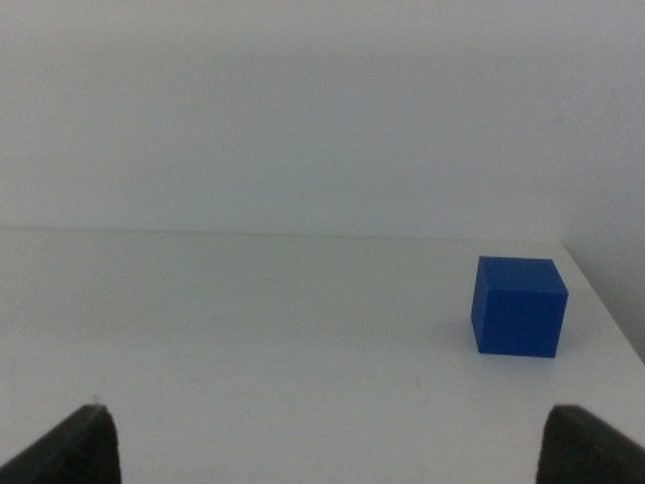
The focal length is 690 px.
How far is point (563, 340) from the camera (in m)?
0.50
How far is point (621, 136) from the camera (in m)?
0.60
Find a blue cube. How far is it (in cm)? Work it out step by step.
Location: (521, 288)
Edge pixels: (516, 355), (522, 259)
Apparent span = √((522 − 516)² + (355 − 259)²) = 96 px
Actual span ≈ 6.7 cm
Depth = focal length × actual span / apparent span = 690 × 6.7 / 96 = 48.2 cm
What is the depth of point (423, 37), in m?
0.57
